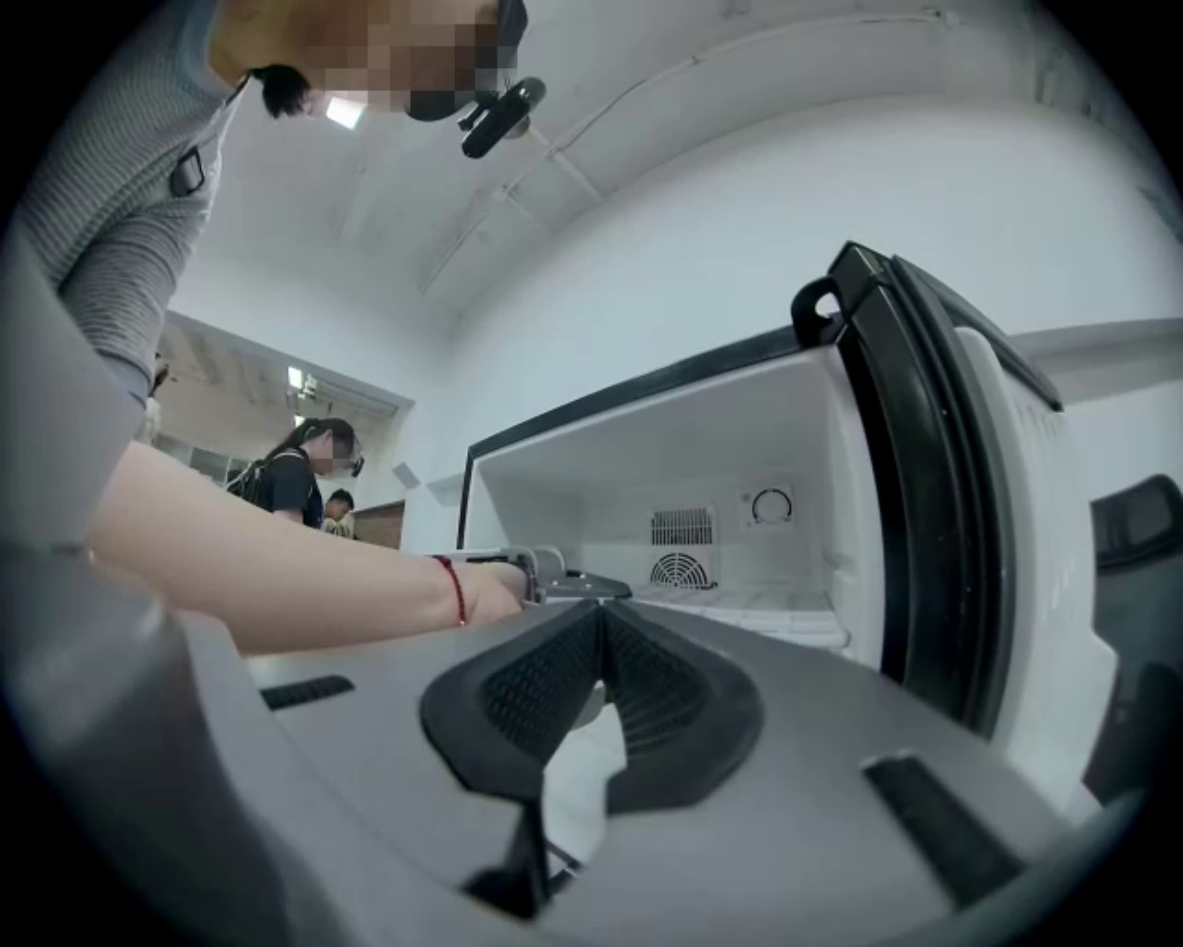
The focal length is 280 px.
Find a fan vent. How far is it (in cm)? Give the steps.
Pixel: (675, 570)
Endpoints: (653, 568), (707, 571)
Apparent size = sqrt((707 - 653)^2 + (571 - 568)^2) = 54 px
Real size ≈ 7.3 cm
Distance = focal length * real size / apparent size = 280 * 7.3 / 54 = 37.9 cm
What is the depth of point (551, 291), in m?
1.38
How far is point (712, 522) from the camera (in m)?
0.35
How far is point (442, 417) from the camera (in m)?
1.92
